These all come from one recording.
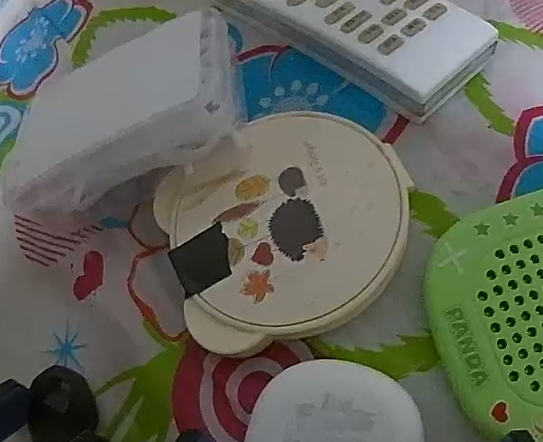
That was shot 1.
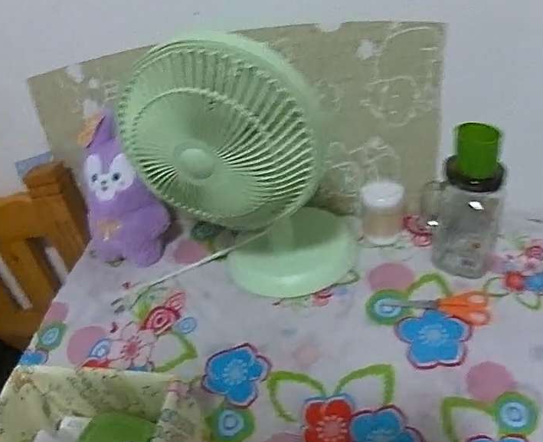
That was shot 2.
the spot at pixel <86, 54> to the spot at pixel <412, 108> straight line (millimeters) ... 456
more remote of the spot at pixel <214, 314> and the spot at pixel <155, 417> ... spot at pixel <214, 314>
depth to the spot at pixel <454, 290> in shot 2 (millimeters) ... 531
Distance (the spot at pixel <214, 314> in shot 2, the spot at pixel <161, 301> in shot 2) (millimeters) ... 84
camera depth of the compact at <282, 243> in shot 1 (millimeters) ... 137
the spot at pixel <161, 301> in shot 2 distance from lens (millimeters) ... 604
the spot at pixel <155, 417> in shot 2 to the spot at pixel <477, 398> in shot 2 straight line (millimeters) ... 316
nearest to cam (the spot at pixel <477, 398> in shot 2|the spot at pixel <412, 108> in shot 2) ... spot at pixel <477, 398> in shot 2
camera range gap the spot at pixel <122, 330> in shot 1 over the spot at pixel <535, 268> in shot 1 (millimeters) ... 32
